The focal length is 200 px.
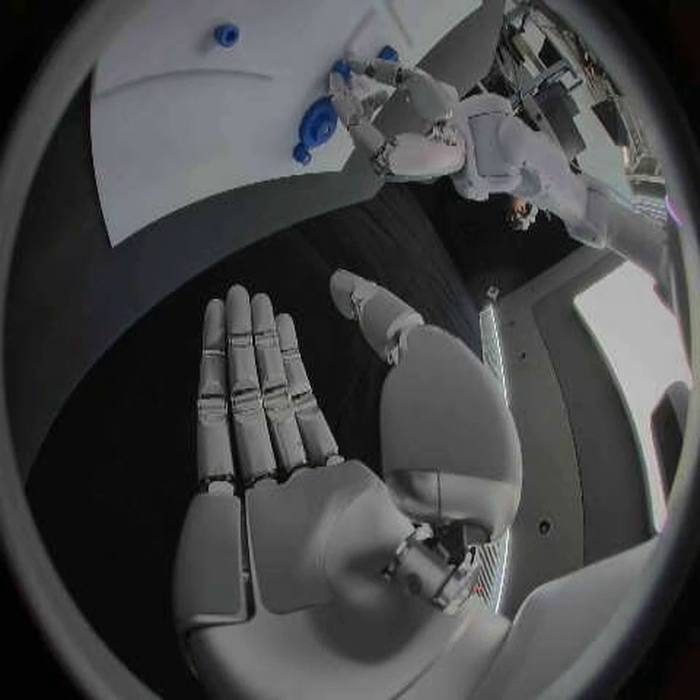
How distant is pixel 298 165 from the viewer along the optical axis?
0.245 metres

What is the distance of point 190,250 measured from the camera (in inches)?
7.84

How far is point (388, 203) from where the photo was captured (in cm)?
181.9

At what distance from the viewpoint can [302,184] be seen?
310 mm

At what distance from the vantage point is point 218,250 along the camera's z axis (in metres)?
0.255

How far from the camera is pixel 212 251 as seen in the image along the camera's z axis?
0.244 m

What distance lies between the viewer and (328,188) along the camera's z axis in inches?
15.93

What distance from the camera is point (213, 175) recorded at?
0.146 metres

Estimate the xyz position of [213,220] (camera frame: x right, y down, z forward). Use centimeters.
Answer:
(-17.2, -13.5, 20.2)

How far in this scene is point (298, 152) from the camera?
0.678ft

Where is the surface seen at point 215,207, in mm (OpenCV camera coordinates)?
(-162, -142, 188)

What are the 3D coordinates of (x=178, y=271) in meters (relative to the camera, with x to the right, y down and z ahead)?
(-0.229, -0.085, 0.204)
